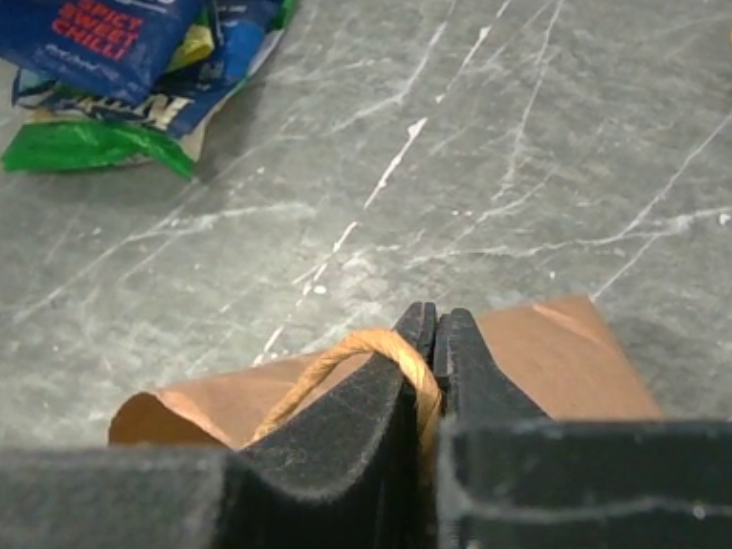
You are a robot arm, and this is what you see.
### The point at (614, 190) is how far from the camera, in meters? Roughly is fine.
0.57 meters

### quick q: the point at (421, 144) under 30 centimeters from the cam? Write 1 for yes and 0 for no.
0

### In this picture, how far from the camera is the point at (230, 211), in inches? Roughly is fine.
25 inches

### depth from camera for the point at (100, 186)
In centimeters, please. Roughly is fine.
68 centimeters

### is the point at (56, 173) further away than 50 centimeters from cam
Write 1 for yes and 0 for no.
1

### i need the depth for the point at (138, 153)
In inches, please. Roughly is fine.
26 inches

